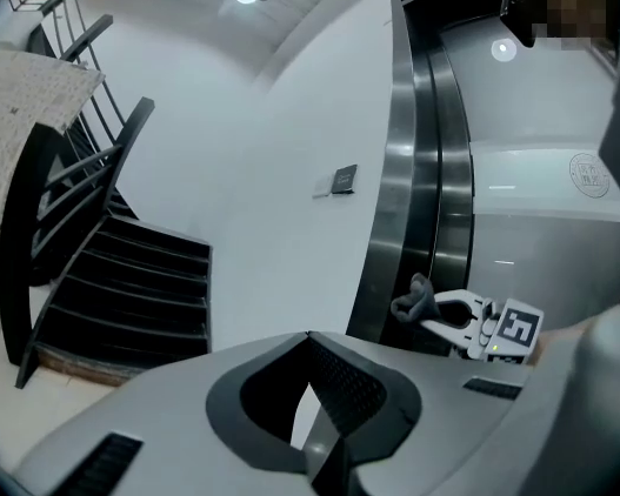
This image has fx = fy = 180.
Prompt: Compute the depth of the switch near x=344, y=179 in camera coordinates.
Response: 0.527 metres.

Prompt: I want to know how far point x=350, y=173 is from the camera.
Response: 0.514 metres.

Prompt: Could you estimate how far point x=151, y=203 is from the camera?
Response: 1.809 metres.

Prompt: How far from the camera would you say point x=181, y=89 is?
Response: 1.717 metres.

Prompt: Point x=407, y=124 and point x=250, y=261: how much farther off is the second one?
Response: 0.587 metres.

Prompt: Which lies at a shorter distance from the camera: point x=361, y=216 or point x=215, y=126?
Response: Point x=361, y=216.

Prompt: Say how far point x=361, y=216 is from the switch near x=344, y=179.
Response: 0.152 metres.

